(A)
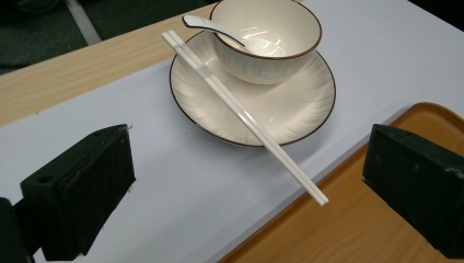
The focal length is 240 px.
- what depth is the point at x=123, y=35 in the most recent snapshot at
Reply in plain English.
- The point at x=123, y=35 in the most recent snapshot sits 35.1 cm from the camera.
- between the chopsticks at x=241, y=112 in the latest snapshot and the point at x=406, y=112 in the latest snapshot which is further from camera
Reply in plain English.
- Of the two, the chopsticks at x=241, y=112 in the latest snapshot and the point at x=406, y=112 in the latest snapshot, the farther is the point at x=406, y=112 in the latest snapshot.
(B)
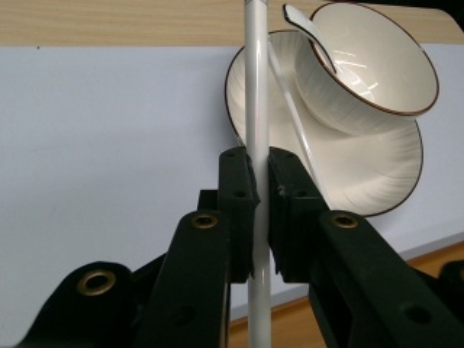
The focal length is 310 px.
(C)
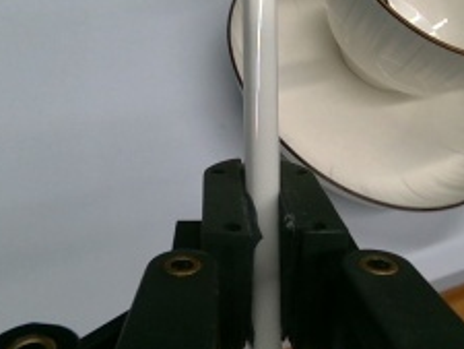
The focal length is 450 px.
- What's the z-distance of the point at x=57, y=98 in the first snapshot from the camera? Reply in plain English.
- Seen from the camera, the point at x=57, y=98 in the first snapshot lies at a depth of 28.2 cm.
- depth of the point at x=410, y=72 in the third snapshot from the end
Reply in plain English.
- The z-distance from the camera to the point at x=410, y=72 in the third snapshot from the end is 32.4 cm.
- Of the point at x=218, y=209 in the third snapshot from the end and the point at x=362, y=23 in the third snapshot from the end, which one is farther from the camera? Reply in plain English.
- Between the point at x=362, y=23 in the third snapshot from the end and the point at x=218, y=209 in the third snapshot from the end, the more distant from the lens is the point at x=362, y=23 in the third snapshot from the end.
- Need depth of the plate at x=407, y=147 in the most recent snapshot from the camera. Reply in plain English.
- The camera depth at the plate at x=407, y=147 in the most recent snapshot is 26.7 cm.
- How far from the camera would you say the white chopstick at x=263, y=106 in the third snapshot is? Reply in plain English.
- As far as I can tell, the white chopstick at x=263, y=106 in the third snapshot is 9.8 cm from the camera.
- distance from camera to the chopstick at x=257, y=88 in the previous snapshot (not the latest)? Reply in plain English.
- Along the camera's viewing axis, the chopstick at x=257, y=88 in the previous snapshot (not the latest) is 9.8 cm out.
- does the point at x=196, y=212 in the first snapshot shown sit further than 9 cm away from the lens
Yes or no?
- yes
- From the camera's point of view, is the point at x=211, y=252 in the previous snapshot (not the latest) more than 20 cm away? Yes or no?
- no
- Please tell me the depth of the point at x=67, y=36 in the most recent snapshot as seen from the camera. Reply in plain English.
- In camera coordinates, the point at x=67, y=36 in the most recent snapshot has a depth of 23.8 cm.
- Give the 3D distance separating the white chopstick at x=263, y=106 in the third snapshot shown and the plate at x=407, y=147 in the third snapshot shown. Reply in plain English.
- The distance separating the white chopstick at x=263, y=106 in the third snapshot shown and the plate at x=407, y=147 in the third snapshot shown is roughly 19.5 cm.
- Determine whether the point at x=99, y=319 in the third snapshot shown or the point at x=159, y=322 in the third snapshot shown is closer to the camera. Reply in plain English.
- From the camera's viewpoint, the closer of the point at x=99, y=319 in the third snapshot shown and the point at x=159, y=322 in the third snapshot shown is the point at x=159, y=322 in the third snapshot shown.
